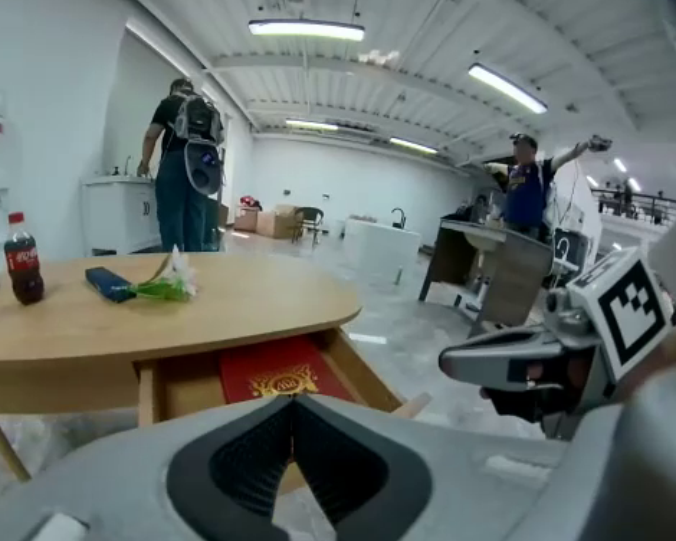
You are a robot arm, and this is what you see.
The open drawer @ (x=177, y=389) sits 0.24 m from the camera.
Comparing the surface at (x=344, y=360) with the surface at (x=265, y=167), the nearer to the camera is the surface at (x=344, y=360).
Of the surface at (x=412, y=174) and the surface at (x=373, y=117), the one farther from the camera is the surface at (x=412, y=174).
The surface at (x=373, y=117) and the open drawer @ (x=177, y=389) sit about 5.35 m from each other.
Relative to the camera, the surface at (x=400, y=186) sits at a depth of 5.41 m.
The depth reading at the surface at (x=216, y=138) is 1.51 m.
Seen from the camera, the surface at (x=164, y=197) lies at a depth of 1.35 m.
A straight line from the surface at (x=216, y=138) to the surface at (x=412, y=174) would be 4.99 m long.
